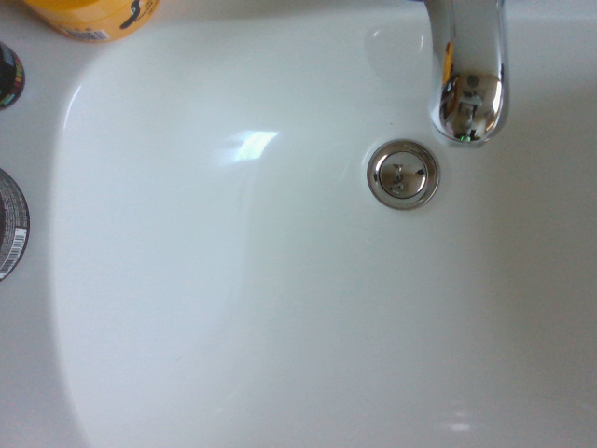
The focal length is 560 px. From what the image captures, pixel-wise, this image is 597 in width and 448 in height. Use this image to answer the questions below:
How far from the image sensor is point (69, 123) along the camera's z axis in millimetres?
300

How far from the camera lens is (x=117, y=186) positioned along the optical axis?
0.300 meters

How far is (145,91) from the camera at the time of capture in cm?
29.9

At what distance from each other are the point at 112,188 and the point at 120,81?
56 mm

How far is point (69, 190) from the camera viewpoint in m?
0.295

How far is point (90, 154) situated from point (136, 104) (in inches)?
1.39

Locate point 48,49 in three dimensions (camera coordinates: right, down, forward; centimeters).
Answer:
(-13.2, -8.9, 30.2)

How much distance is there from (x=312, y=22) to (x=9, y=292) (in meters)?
0.209

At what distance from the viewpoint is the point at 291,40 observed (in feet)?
0.974

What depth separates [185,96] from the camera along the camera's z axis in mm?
303

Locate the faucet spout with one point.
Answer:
(470,84)

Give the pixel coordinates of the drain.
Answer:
(403, 174)

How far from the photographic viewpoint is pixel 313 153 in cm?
31.6

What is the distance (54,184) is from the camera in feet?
0.971

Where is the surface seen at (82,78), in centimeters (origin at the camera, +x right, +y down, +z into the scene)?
(-11.4, -7.4, 30.0)

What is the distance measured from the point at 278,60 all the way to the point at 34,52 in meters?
0.129
